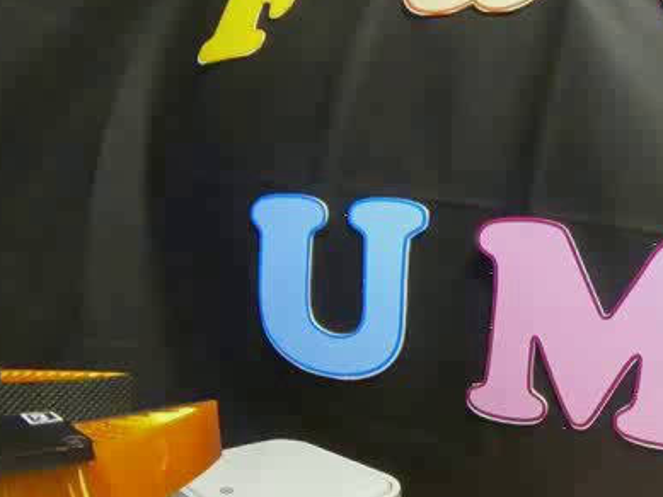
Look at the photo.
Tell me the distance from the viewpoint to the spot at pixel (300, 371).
0.884 m
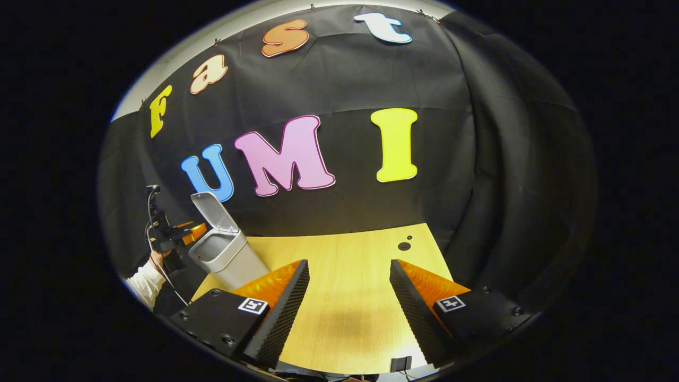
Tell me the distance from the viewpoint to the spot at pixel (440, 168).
0.567 m
